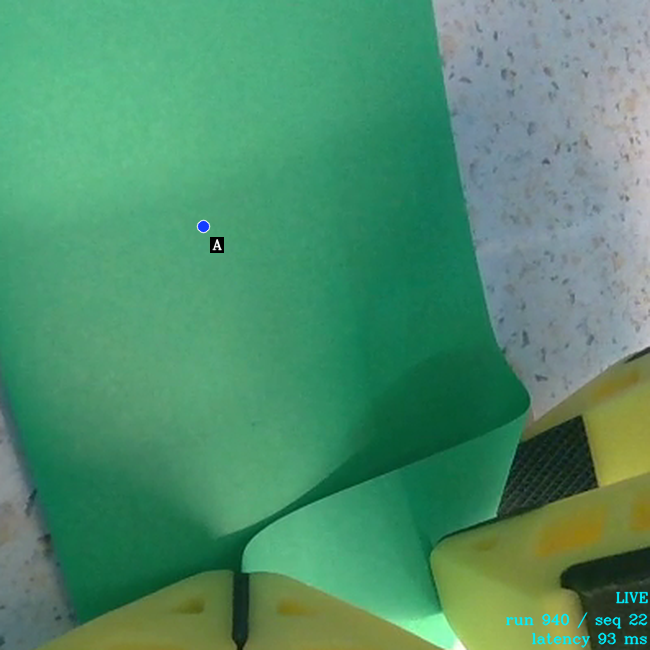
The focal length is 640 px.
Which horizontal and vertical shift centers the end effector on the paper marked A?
0.6 cm to the left, 4.8 cm up

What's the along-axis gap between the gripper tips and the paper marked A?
2.9 cm

